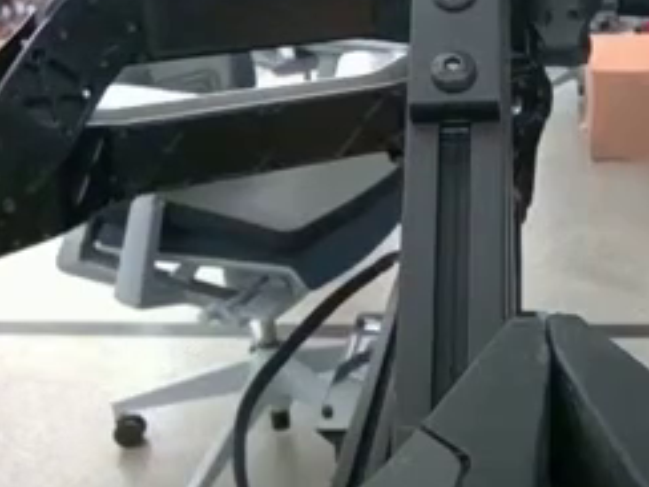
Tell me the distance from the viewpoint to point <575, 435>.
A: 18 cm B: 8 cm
B: 8 cm
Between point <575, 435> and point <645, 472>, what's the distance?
2 cm
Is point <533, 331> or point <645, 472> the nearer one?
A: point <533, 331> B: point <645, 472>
B: point <645, 472>
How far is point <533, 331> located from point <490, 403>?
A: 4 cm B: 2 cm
B: 2 cm
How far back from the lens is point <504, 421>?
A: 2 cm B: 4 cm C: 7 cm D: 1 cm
C: 7 cm
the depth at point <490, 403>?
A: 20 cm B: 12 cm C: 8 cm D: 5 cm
C: 8 cm
